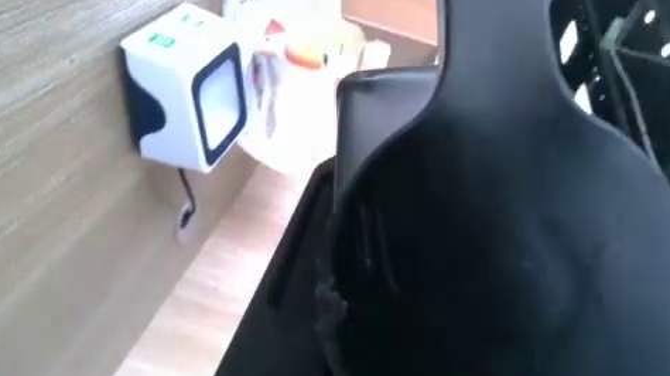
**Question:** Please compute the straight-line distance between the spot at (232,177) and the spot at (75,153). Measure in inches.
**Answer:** 12.4 inches

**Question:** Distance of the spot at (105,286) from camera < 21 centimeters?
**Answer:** nope

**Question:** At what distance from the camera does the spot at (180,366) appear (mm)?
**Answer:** 505 millimeters

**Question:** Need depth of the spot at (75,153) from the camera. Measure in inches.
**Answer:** 13.8 inches

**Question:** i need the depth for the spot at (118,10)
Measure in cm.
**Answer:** 33.9 centimeters

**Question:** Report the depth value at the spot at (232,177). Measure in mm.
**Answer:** 662 millimeters

